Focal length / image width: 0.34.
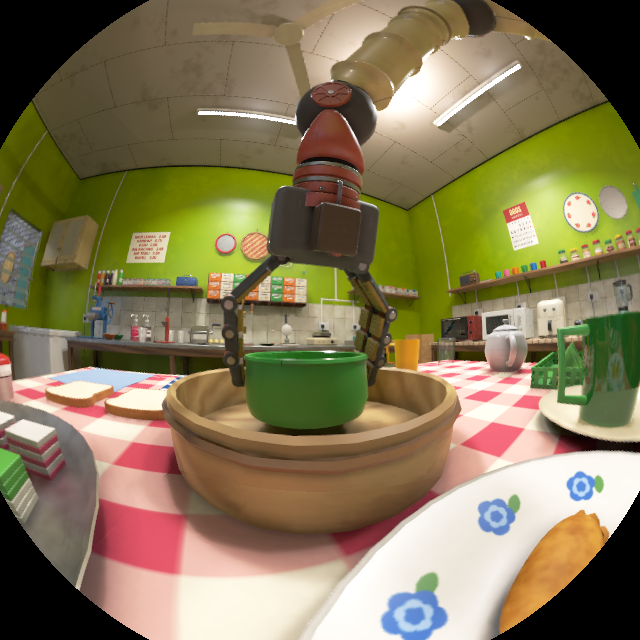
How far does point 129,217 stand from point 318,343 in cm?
262.8

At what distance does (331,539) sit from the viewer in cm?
7.1

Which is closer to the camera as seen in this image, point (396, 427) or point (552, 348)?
point (396, 427)

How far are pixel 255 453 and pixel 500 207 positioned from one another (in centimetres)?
294.2

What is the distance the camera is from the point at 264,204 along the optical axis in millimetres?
2288

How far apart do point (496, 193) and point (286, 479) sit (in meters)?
3.04

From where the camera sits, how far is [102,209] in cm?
148.0

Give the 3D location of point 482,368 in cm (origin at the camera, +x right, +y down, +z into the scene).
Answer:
(51.3, 15.3, 54.6)

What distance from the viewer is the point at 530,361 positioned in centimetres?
142.8

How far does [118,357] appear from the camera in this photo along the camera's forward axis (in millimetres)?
1561

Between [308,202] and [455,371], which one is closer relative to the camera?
[308,202]

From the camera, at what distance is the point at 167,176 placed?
183.5 centimetres

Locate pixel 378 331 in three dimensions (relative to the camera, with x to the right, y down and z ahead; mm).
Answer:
(58, 11, 210)

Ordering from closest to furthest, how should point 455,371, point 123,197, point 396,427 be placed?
1. point 396,427
2. point 455,371
3. point 123,197

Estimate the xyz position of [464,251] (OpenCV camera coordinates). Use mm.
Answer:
(1818, -862, 2241)

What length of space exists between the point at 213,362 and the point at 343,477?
219.7 cm

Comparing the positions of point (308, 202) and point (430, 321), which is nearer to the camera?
point (308, 202)

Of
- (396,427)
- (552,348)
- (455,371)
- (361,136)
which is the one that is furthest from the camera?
(552,348)

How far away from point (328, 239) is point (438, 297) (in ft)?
9.92

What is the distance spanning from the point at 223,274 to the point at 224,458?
2126mm

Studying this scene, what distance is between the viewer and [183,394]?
0.580 ft

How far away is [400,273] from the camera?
2942 millimetres

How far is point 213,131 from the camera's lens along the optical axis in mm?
1508
